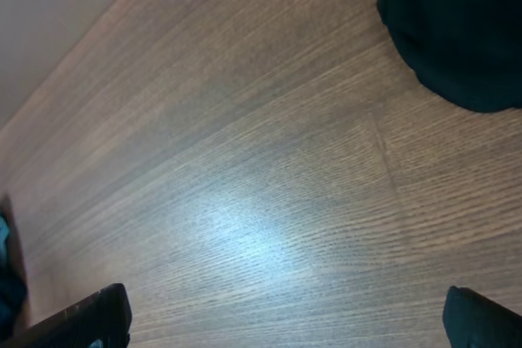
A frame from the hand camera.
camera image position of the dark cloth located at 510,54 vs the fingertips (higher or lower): Higher.
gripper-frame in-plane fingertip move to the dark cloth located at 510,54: 111 mm right, then 61 mm up.
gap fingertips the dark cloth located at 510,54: 166 mm.
